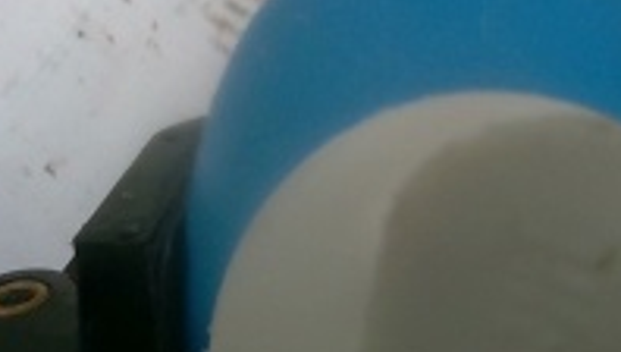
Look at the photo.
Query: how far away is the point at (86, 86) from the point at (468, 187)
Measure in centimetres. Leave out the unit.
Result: 35.2
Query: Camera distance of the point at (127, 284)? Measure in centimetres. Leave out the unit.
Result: 7.6
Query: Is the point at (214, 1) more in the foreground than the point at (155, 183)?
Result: No
